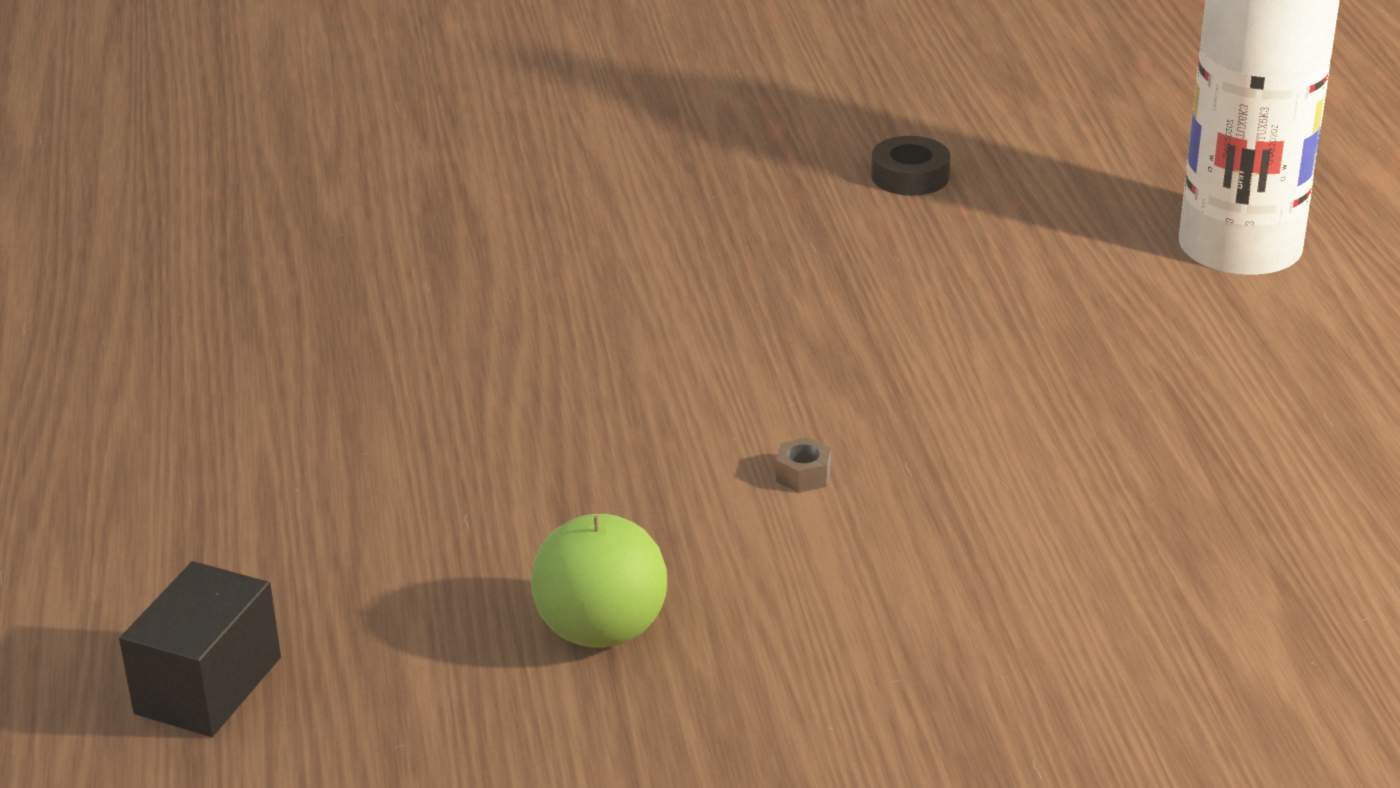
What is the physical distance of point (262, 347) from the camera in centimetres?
166.3

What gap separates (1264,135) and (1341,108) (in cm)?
29.7

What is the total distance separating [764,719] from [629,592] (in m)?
0.10

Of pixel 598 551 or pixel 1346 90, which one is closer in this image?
pixel 598 551

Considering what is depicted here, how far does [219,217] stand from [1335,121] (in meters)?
0.86

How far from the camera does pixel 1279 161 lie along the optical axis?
65.86 inches

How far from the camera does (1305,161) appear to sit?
1.69 meters

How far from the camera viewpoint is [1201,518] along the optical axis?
1.49 meters

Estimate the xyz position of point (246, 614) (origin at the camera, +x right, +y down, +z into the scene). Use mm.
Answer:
(-250, 122, 1344)

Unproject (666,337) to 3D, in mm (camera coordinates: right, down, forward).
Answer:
(-23, -39, 1666)

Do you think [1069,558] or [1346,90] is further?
[1346,90]

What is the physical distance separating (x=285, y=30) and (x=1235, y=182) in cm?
83.4

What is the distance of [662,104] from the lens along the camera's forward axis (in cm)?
194.9

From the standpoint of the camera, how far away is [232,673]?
1.34m

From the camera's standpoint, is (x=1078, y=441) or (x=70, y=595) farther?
(x=1078, y=441)

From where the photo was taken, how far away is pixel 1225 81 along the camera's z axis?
1653mm

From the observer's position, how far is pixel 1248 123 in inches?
65.28
